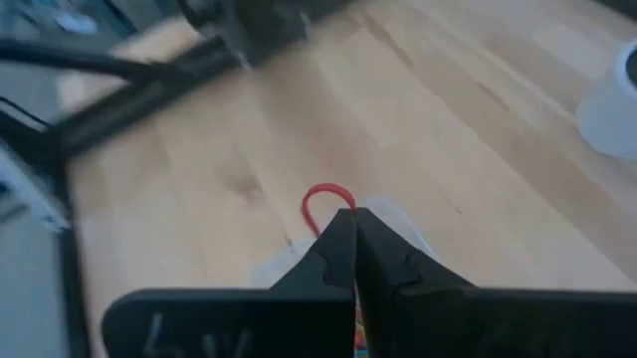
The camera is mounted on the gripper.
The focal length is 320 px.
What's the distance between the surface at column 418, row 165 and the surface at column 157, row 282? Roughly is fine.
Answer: I get 31 cm.
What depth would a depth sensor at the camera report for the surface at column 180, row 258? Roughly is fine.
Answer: Maybe 36 cm.
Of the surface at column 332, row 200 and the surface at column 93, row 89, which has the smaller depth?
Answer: The surface at column 332, row 200.
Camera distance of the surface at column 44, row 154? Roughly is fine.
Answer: 44 cm, roughly.
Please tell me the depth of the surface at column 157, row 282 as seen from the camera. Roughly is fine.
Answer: Around 35 cm.
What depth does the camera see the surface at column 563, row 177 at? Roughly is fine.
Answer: Approximately 32 cm.
